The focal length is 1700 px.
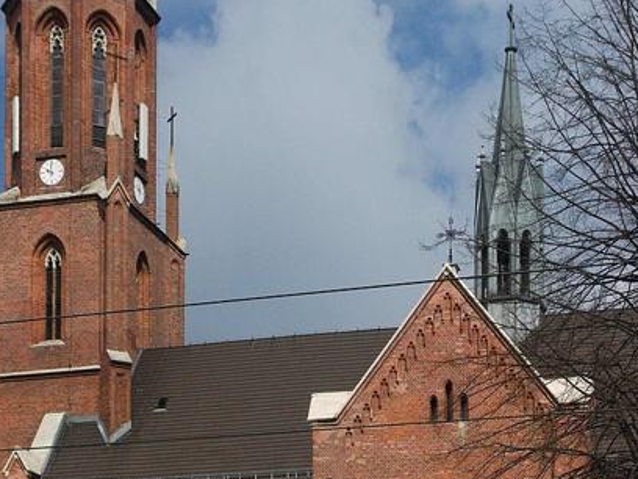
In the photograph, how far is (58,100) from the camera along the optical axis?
181 ft

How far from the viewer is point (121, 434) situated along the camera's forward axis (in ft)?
166

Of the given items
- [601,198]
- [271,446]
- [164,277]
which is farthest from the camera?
[164,277]

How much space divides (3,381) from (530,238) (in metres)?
28.9

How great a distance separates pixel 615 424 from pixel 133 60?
3466 centimetres

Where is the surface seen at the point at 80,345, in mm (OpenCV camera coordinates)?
(-7241, 3209, 51875)

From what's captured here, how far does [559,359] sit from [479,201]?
99.3 feet

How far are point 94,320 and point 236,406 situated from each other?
5.45 m

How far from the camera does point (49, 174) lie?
54.2m

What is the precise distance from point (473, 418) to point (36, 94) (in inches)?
939

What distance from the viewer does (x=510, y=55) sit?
168 ft

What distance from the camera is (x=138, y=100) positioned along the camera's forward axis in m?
56.6

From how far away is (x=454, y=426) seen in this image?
38881 mm

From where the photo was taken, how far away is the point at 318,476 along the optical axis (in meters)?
39.6

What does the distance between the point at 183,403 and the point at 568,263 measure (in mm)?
27929

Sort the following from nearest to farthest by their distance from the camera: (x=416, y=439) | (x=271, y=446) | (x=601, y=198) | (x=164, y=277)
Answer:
1. (x=601, y=198)
2. (x=416, y=439)
3. (x=271, y=446)
4. (x=164, y=277)

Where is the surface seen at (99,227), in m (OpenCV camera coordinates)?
(-6.75, -0.36, 52.59)

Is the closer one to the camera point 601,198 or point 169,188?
point 601,198

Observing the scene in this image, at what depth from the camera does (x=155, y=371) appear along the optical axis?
52542mm

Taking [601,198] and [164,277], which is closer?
[601,198]

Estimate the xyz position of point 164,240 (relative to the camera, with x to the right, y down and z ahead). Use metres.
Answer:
(-5.08, 0.03, 56.37)

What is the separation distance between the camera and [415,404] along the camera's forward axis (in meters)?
39.0

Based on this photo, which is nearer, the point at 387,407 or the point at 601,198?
the point at 601,198
